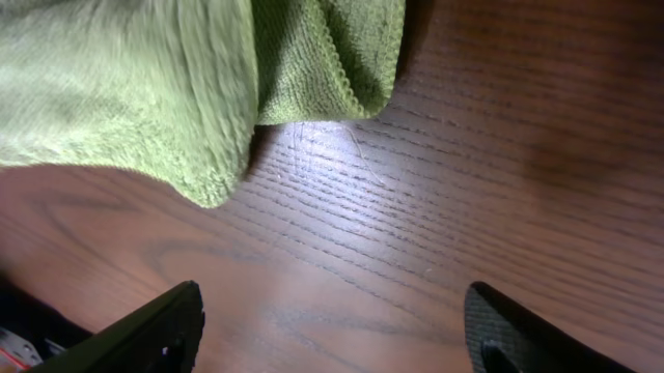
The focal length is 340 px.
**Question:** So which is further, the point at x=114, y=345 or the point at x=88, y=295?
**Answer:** The point at x=88, y=295 lies farther out.

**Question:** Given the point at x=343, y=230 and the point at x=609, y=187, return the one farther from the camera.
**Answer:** The point at x=343, y=230, I'd say.

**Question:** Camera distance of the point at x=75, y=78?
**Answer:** Close to 14.5 cm.

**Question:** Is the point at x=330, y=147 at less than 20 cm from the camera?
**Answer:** Yes

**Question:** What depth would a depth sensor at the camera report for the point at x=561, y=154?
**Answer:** Somewhere near 10.2 cm.

